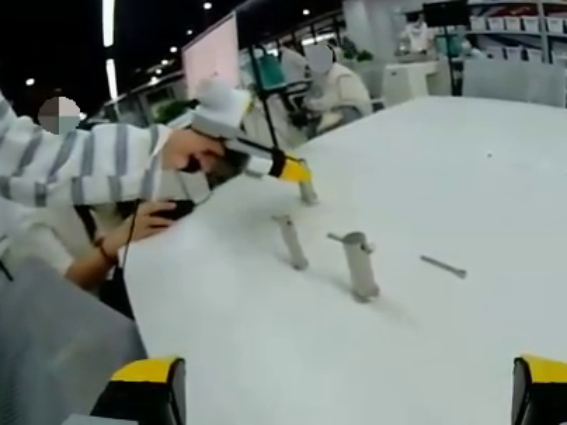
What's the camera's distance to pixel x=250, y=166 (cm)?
38.4 centimetres
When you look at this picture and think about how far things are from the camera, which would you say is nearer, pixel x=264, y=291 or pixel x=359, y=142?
pixel x=264, y=291
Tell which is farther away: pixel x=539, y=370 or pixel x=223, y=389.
pixel x=223, y=389
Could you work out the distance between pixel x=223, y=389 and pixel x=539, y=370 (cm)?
22.8 centimetres
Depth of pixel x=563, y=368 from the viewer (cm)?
5.4 centimetres
